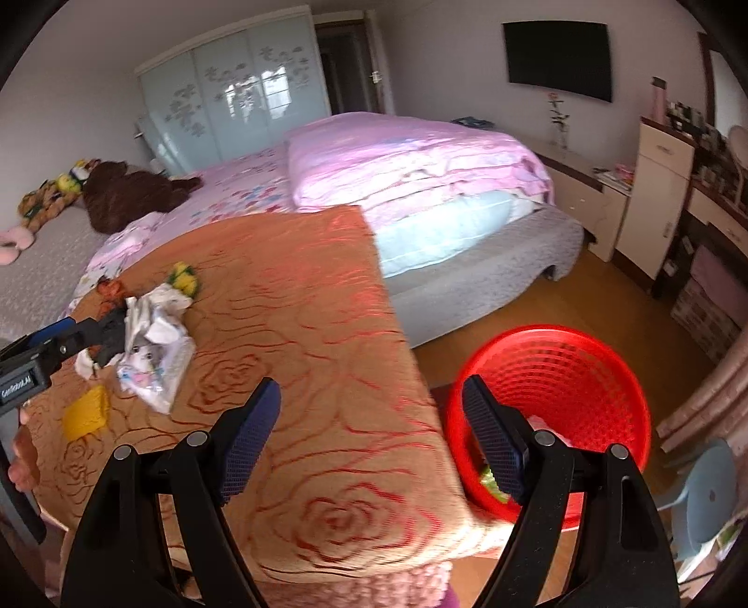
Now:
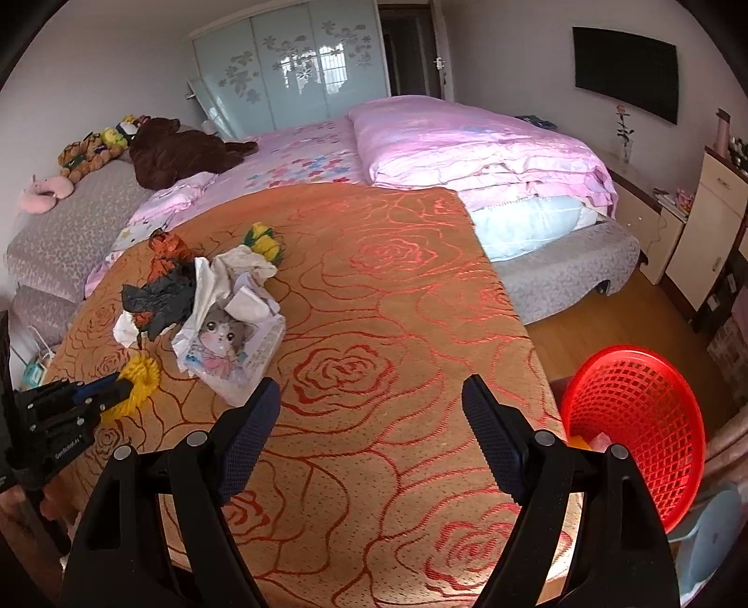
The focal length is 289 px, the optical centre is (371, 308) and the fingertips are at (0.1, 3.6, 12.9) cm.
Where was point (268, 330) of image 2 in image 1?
[178, 350]
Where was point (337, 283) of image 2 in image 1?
[238, 306]
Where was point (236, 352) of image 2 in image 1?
[155, 368]
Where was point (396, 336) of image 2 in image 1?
[278, 344]
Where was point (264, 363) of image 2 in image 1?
[177, 375]
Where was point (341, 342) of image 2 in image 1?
[236, 354]
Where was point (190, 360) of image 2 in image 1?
[124, 378]
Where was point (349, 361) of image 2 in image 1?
[240, 368]
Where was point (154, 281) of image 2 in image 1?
[99, 320]
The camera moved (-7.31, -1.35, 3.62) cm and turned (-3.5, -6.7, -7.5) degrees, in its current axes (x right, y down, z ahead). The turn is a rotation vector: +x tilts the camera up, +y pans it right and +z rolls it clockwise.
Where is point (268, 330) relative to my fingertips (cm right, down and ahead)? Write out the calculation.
In image 1: (178, 350)
Lens distortion: too large to triangulate
Depth by eye ≈ 19.3 cm
Right of the camera ≈ -7.2 cm
Down from the camera ≈ 1.6 cm
Offset = (right, down, depth) − fingertips = (-7.2, 1.6, 19.3) − (0.1, 3.6, 12.9) = (-7.3, -2.0, 6.4) cm
If I closed now, would that point be between the fingertips? no
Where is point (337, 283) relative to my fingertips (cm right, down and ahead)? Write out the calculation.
In image 1: (238, 306)
Lens distortion: too large to triangulate
Depth by eye ≈ 25.9 cm
Right of the camera = (x − centre x) × depth / focal length = (337 − 371) × 25.9 / 289 = -3.0 cm
Down from the camera = (y − centre y) × depth / focal length = (283 − 308) × 25.9 / 289 = -2.2 cm
Offset = (right, down, depth) − fingertips = (-3.0, -2.2, 25.9) − (0.1, 3.6, 12.9) = (-3.1, -5.8, 13.0) cm
If I closed now, would that point be between the fingertips? no
